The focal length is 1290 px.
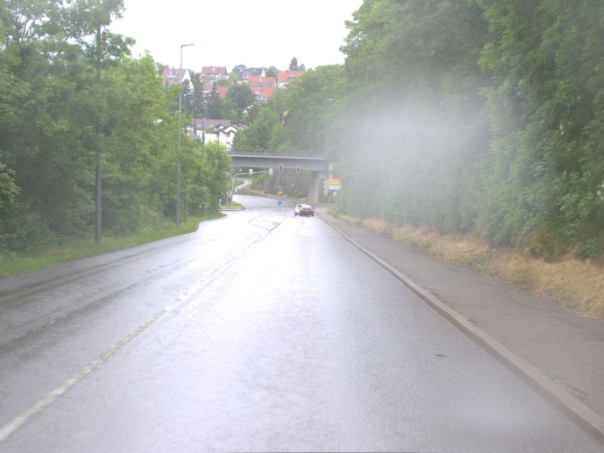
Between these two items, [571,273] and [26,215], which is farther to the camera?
[26,215]

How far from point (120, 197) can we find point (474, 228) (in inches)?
579

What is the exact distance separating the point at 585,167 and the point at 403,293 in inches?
229

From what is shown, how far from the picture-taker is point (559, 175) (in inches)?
994

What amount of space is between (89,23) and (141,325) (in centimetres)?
2320

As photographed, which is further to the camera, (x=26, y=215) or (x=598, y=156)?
(x=26, y=215)

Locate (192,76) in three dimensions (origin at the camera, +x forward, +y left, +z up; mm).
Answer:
(71174, 5998, 8183)

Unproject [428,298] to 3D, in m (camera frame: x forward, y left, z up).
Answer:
(20.67, -2.03, -1.14)

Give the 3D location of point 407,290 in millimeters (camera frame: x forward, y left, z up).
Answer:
(22197, -1817, -1090)

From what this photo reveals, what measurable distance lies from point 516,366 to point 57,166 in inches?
1197

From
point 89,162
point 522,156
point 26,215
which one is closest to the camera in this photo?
point 522,156

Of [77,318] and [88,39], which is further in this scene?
[88,39]

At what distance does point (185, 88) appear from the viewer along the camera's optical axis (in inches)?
2648

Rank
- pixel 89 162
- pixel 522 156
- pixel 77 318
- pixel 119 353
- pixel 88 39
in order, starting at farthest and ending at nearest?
pixel 89 162 → pixel 88 39 → pixel 522 156 → pixel 77 318 → pixel 119 353

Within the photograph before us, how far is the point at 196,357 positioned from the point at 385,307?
6671 mm

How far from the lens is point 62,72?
36.8m

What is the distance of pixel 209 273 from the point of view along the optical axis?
89.1 feet

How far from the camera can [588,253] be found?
74.9 ft

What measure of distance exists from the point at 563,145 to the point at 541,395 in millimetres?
15496

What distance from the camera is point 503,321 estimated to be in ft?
52.6

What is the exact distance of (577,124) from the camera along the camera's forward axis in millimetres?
25750

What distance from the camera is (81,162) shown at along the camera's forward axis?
4115 cm

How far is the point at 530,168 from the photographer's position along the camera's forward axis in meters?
29.1
